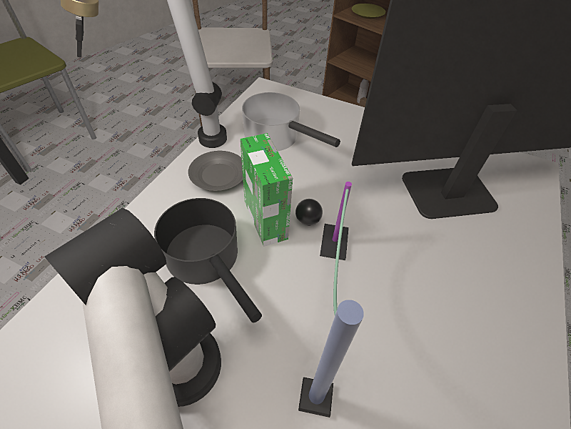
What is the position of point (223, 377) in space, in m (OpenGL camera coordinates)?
(-0.114, -0.299, -0.661)

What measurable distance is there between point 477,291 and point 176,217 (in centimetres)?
69.4

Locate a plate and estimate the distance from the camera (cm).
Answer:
(216, 170), 100.6 cm

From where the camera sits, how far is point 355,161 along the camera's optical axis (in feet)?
2.747

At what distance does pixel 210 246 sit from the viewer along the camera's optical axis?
84.1 centimetres

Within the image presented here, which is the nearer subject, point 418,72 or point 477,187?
point 418,72

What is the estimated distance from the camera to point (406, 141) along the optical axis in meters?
0.815

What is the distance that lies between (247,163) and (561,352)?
74.1 centimetres

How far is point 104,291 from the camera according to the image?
0.443 metres

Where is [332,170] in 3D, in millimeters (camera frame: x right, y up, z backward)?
(134, 126, -1030)

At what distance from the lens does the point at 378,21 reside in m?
1.685

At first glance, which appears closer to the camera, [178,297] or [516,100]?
[178,297]

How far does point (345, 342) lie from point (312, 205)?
1.572 ft

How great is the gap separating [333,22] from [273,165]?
4.397 ft

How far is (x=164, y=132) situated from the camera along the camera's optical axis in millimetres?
2183

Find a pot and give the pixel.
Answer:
(276, 114)

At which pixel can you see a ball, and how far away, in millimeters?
(309, 211), 848 millimeters

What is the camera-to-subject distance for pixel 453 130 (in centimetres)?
81.1

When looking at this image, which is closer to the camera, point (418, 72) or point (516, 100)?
point (418, 72)

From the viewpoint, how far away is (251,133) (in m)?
1.044
